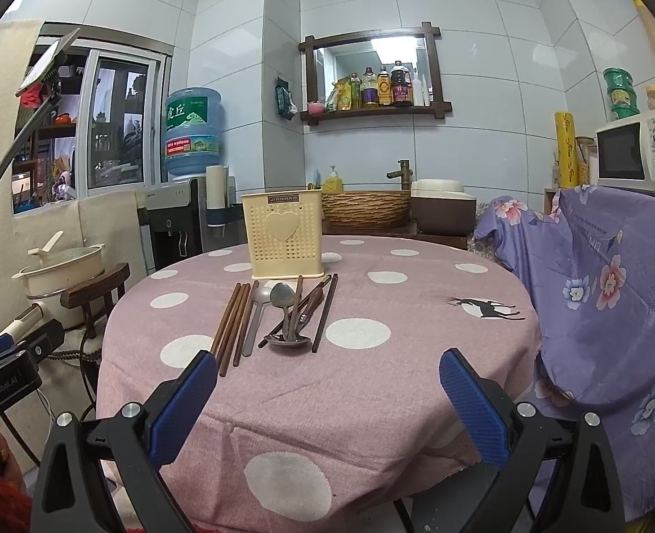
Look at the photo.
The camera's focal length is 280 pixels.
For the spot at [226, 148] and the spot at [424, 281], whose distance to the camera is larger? The spot at [226, 148]
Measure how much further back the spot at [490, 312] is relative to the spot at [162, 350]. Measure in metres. Around 0.055 m
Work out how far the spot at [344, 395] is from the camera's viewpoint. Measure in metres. Around 0.201 m
